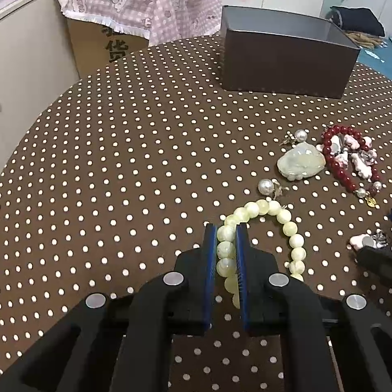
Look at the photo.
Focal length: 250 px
The distance from the camera to the jade stone located at (300, 160) comes out to 19.2 centimeters.
In reality, the jade stone located at (300, 160) is 2.7 centimeters wide.
The estimated depth of the dotted table located at (129, 172) from the camera is 18.2 centimeters.
